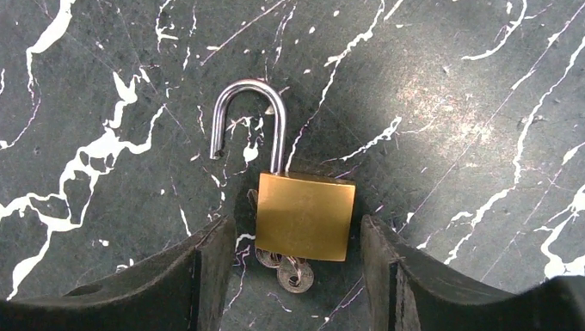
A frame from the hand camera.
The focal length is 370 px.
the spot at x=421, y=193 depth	14.4cm
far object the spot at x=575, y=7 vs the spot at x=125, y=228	the spot at x=125, y=228
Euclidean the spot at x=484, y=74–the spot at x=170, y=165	12.8cm
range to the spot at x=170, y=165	16.0cm
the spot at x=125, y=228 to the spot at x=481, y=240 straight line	15.2cm
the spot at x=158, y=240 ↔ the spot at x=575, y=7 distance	18.5cm
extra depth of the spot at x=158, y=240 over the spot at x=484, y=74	3.6cm
